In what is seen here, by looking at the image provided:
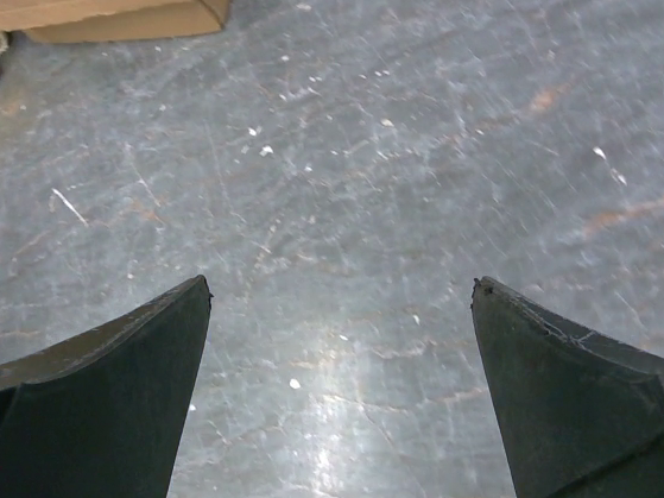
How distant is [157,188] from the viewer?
45.2 cm

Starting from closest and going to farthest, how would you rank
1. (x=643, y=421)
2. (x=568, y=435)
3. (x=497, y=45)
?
(x=643, y=421) → (x=568, y=435) → (x=497, y=45)

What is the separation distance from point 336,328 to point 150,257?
198 millimetres

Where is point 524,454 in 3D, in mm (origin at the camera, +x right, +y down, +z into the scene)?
(45, 48, 108)

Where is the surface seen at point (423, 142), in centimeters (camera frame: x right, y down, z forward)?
(7.4, -8.6, 36.9)

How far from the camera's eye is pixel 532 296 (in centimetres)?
32.5

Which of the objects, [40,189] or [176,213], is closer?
[176,213]

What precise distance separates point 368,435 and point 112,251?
30.0 centimetres

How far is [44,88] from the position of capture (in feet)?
1.739

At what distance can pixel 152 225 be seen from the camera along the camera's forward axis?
0.447 m

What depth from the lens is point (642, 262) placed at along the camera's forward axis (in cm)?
30.4

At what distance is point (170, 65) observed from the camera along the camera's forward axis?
471mm

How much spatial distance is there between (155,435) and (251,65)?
1.298ft

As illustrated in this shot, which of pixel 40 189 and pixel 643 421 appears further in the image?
pixel 40 189

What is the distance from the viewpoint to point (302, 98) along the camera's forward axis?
0.413m

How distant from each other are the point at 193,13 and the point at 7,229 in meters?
0.313

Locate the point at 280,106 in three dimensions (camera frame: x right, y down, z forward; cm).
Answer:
(-4.6, -13.0, 41.9)

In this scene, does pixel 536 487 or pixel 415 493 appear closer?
pixel 536 487

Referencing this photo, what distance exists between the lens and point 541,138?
1.110ft

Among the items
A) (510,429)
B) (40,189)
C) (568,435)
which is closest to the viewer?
(568,435)

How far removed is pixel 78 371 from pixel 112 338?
0.018 meters

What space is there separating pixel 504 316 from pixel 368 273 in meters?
0.248

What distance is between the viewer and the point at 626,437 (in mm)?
69
